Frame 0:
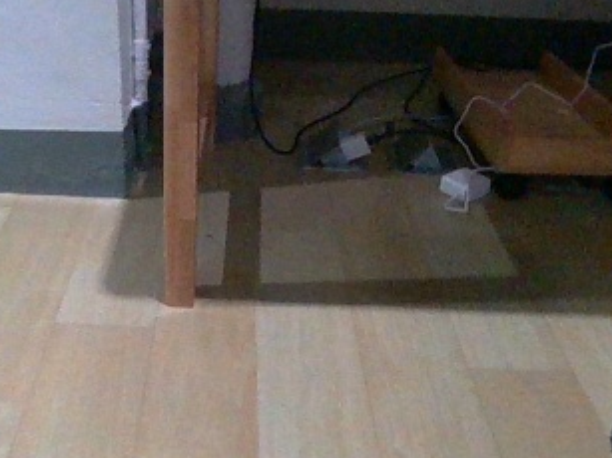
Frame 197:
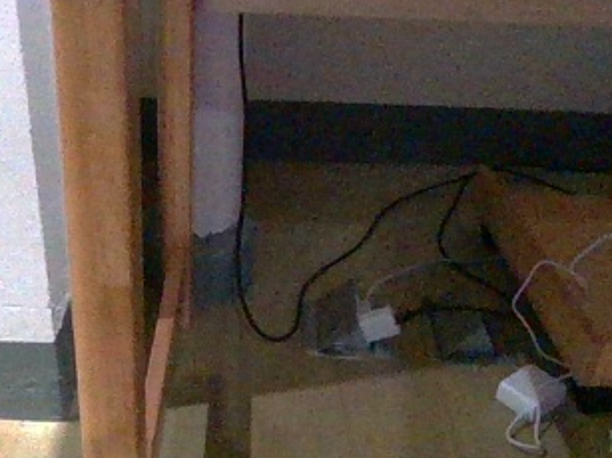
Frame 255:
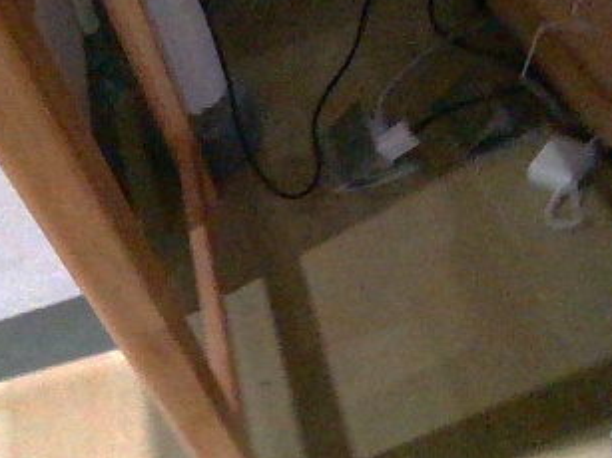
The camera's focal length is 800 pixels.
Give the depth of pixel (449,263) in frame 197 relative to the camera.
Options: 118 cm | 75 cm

118 cm

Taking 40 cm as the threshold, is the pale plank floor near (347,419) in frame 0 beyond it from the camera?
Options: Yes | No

Yes

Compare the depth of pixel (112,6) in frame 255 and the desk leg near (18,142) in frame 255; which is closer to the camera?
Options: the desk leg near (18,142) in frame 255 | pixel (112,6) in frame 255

the desk leg near (18,142) in frame 255

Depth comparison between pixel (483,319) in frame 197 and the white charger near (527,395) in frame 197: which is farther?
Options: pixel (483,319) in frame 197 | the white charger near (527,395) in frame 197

pixel (483,319) in frame 197

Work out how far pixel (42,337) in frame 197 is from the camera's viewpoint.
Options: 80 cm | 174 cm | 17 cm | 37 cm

80 cm

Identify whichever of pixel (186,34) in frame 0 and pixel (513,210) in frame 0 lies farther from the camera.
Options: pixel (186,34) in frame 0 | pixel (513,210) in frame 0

pixel (513,210) in frame 0

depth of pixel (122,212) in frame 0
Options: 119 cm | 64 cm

119 cm

